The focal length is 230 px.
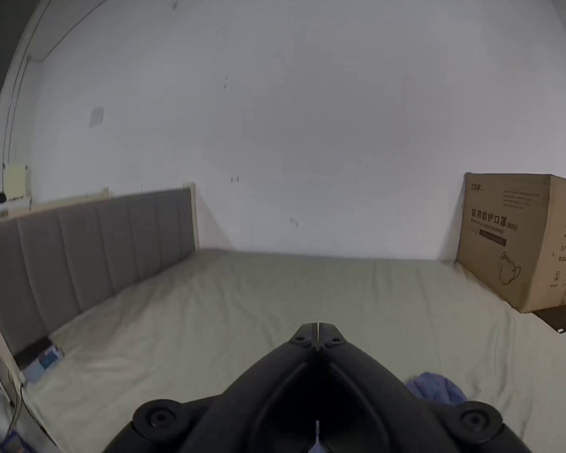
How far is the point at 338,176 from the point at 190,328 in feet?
3.04

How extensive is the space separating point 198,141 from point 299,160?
0.61m

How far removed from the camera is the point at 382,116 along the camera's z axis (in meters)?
1.00

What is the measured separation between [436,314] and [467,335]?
0.13m

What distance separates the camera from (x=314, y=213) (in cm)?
117.1

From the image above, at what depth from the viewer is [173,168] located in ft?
4.28

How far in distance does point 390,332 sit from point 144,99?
6.169ft

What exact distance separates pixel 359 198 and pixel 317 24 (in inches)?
40.94

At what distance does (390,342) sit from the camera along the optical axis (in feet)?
1.58

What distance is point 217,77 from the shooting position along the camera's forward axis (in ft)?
3.75

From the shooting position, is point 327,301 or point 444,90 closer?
point 327,301

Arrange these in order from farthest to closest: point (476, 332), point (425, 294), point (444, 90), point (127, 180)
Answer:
point (127, 180), point (444, 90), point (425, 294), point (476, 332)

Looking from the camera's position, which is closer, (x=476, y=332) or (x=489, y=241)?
(x=476, y=332)

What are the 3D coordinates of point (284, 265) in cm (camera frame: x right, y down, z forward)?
(0.5, 18.0, 106.2)

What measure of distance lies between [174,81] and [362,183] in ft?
4.39

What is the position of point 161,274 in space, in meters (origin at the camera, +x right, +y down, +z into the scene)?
(-0.546, 0.209, 0.932)

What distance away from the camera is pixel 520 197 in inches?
20.28

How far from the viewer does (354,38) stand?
36.73 inches

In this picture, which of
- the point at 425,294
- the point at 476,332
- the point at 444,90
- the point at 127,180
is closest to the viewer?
the point at 476,332

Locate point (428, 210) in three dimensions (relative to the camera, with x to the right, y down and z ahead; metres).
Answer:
(0.755, -0.085, 1.033)

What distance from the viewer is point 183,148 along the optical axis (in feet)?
4.16

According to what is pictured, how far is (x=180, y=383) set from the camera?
0.38 m

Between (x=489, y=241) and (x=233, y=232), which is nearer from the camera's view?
(x=489, y=241)
